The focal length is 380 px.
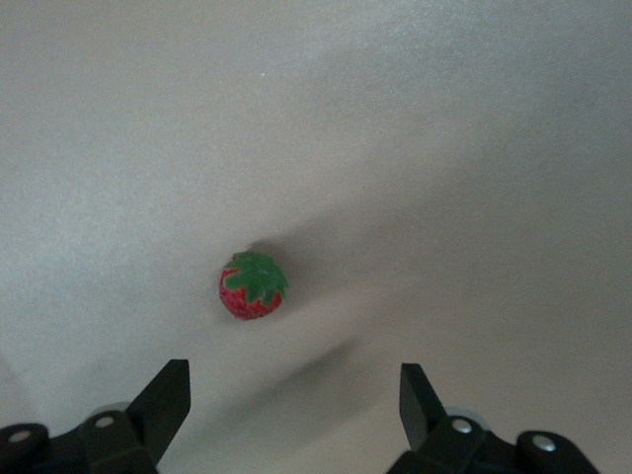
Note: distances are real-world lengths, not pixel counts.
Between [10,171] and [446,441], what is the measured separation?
209mm

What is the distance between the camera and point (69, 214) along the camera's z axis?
0.591 ft

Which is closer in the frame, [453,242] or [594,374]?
[453,242]

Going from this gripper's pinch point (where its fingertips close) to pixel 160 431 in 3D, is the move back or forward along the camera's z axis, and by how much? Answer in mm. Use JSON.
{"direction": "back", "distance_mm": 39}

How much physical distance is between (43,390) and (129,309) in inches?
2.67

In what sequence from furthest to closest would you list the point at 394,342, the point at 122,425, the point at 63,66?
the point at 394,342 > the point at 63,66 > the point at 122,425

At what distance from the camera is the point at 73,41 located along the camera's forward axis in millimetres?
163

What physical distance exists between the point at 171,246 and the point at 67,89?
8.2 cm

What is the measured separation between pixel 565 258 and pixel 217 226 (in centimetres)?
17.7

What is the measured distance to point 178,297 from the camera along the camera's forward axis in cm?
19.2

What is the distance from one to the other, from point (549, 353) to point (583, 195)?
87mm

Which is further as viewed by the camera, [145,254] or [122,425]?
[145,254]

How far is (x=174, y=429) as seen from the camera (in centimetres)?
13.7

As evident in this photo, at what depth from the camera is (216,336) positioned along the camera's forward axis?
19.8cm

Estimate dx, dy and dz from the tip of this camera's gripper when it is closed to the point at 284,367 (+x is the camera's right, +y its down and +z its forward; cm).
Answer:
(-0.8, 0.5, 4.0)

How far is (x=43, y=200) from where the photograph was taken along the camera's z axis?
178mm

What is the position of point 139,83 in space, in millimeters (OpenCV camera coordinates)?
(-79, -70, 168)

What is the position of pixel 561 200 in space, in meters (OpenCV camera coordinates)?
(0.120, -0.020, 0.189)

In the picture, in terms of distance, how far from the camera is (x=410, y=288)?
0.644ft

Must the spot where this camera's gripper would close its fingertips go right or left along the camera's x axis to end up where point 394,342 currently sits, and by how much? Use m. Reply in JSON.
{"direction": "right", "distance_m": 0.050}

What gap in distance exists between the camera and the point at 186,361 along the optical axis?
151 mm

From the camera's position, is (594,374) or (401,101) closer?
(401,101)

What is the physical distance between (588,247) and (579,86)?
7.9 centimetres

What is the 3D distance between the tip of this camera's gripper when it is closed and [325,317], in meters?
0.043

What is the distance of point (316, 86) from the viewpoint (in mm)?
171

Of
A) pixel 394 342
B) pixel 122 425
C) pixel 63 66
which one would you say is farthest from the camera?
pixel 394 342

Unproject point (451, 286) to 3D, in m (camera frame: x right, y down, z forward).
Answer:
(0.068, 0.024, 0.197)
